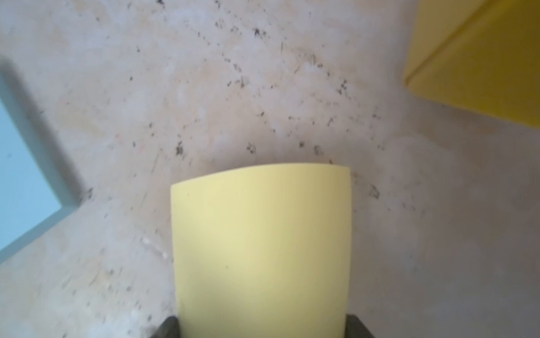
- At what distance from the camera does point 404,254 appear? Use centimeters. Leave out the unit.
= 11.2
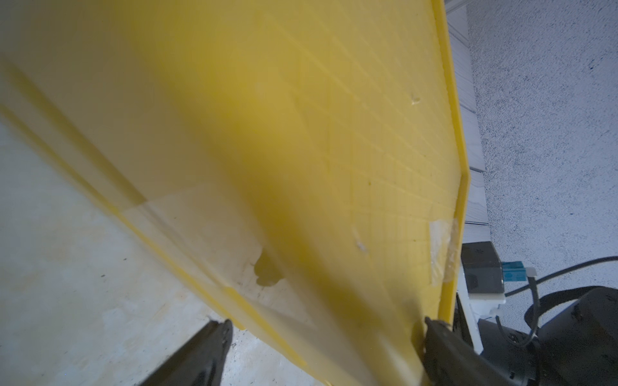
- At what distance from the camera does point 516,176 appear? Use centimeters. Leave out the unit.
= 47.3
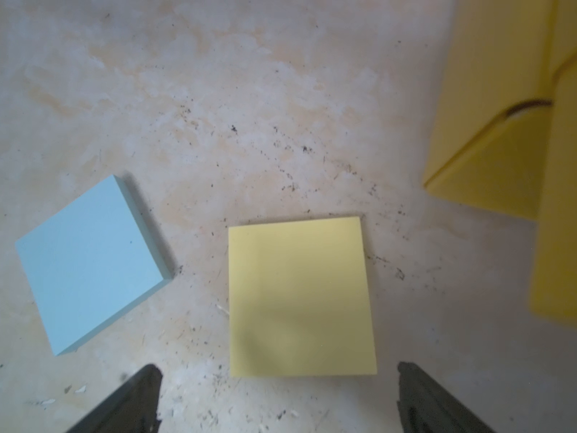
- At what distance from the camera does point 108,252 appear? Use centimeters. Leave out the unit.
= 14.3
